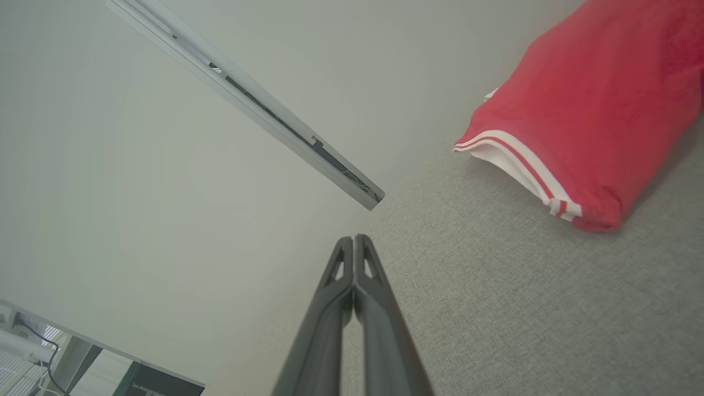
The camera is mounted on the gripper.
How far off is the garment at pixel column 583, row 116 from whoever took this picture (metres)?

0.193 metres

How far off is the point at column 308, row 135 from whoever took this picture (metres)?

0.702 metres

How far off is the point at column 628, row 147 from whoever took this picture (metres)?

0.172 metres

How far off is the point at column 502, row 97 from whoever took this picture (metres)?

0.268 metres

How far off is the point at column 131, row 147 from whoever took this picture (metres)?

0.662 metres

